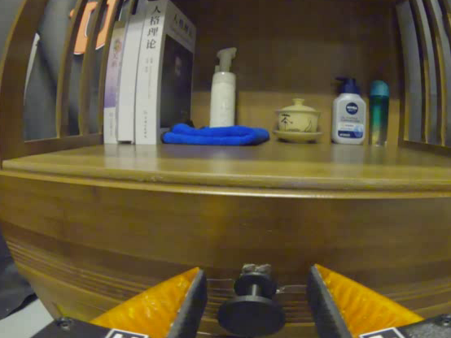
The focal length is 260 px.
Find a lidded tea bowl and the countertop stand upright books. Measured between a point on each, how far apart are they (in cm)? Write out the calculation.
Lidded tea bowl: pixel (298, 118), depth ~ 41.1 cm
Countertop stand upright books: pixel (151, 74), depth ~ 32.7 cm
Offset in the image plane ~ 22.4 cm
Depth offset = 41.1 - 32.7 = 8.4 cm
Total distance = sqrt(offset in the image plane**2 + depth offset**2) = sqrt(22.4**2 + 8.4**2) = 23.9 cm
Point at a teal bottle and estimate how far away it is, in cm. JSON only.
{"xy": [378, 101], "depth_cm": 44.9}
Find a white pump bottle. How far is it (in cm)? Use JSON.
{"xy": [223, 89], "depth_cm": 43.4}
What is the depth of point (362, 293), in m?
0.106
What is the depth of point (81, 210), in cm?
15.1
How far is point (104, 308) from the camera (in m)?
0.164
